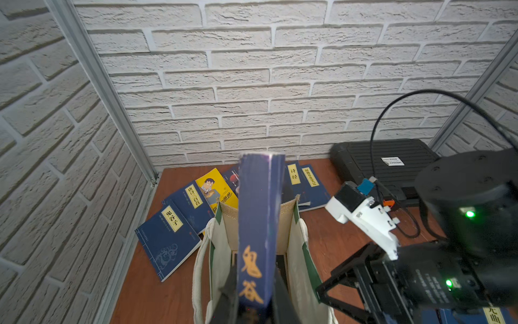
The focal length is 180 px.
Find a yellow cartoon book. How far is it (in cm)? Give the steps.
Position in the image: (213, 185)
Opposite edges: (206, 200), (228, 186)
Span in the image = √((228 − 206)² + (200 − 186)²) = 26 px
True span ≈ 8.5 cm
Distance from the camera = focal length × true span / span in the image = 180 × 8.5 / 26 = 58.8 cm
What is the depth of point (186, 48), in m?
0.48
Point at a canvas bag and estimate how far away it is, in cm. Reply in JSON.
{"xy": [220, 239], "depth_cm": 37.3}
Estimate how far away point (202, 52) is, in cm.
48.5
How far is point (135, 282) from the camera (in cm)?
46.5
